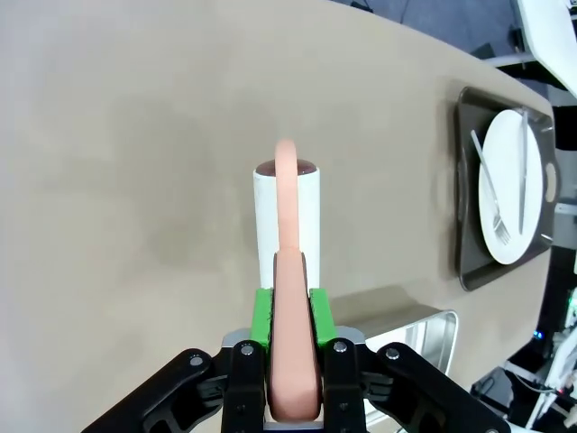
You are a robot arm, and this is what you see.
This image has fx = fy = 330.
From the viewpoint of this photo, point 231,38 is two hundred sixty-two millimetres away.
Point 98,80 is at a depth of two hundred twenty-one millimetres.
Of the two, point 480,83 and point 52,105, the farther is point 480,83.
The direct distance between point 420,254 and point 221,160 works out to two hundred seventy-four millimetres.
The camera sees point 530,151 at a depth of four hundred seventy-five millimetres.
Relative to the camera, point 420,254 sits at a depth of three hundred ninety-four millimetres.
